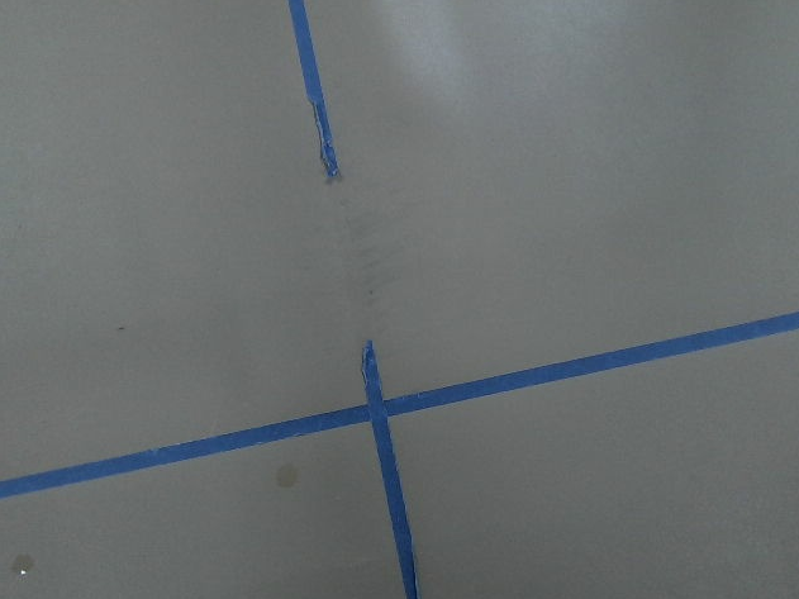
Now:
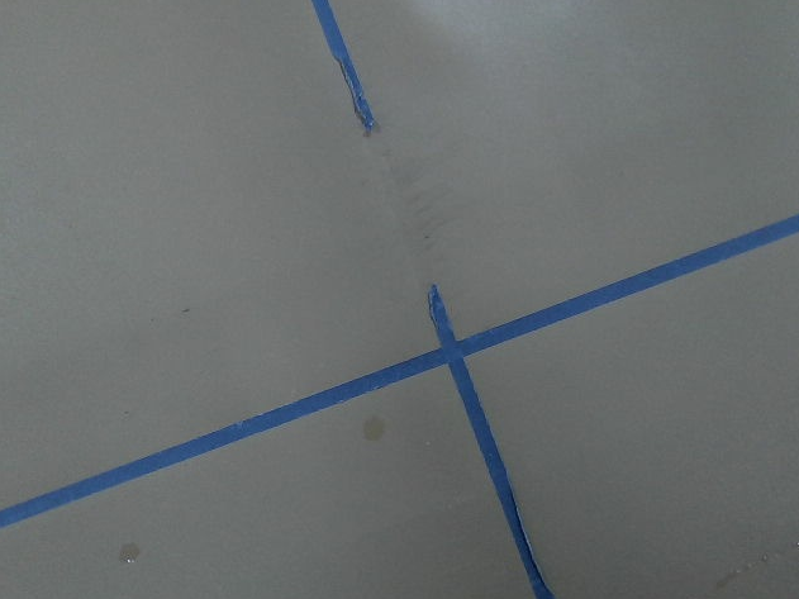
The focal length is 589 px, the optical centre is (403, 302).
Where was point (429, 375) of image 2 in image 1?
[351, 430]
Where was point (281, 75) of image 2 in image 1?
[254, 109]
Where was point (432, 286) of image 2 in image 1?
[368, 342]
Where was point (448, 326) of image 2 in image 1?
[378, 383]
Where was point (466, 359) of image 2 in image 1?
[390, 419]
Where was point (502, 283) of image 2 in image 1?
[437, 348]
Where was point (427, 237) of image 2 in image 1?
[371, 292]
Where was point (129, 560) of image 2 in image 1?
[22, 571]
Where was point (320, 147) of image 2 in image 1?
[281, 187]
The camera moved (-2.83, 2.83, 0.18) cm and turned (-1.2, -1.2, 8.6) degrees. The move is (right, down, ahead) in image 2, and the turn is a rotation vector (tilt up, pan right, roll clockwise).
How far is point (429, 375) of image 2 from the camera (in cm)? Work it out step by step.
Same point in image 1: (351, 430)
Lens distortion: small
Corrected for the turn = (351, 430) rotated by (1.2, 1.2, -8.6) degrees = (382, 422)
Disparity in x = 382 - 429 = -47 px
Pixels from centre = 382 - 403 = -21 px
Depth = (focal length * move right - pixels from centre * move ahead) / disparity = (589 * (-2.83) - (-21) * 0.18) / (-47) = (-1666.87 - (-3.78)) / (-47) = -1663.09 / (-47) = 35.4 cm
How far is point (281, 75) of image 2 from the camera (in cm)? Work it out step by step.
Same point in image 1: (254, 109)
Lens distortion: small
Corrected for the turn = (254, 109) rotated by (1.2, 1.2, -8.6) degrees = (238, 120)
Disparity in y = 120 - 75 = 45 px
Pixels from centre = 120 - 302 = -182 px
Depth = (focal length * move down - pixels from centre * move ahead) / disparity = (589 * 2.83 - (-182) * 0.18) / 45 = (1666.87 - (-32.76)) / 45 = 1699.63 / 45 = 37.8 cm
